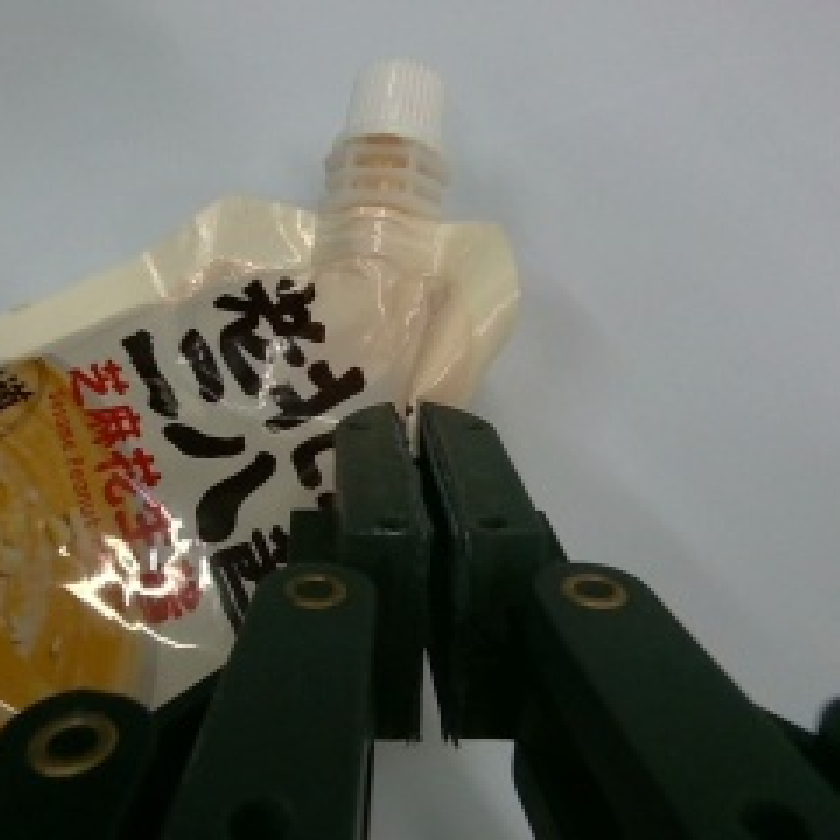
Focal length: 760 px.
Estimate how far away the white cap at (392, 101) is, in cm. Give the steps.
Physical size ≈ 1.5 cm
Edge pixels: (353, 97), (443, 107)
Size in pixels = √((443 - 353)² + (107 - 97)²) = 91 px
Distance from the camera = focal length · physical size / size in pixels = 760 · 1.5 / 91 = 12.5 cm
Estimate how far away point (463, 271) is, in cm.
11.6
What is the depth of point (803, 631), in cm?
11.9
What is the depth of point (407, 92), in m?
0.12
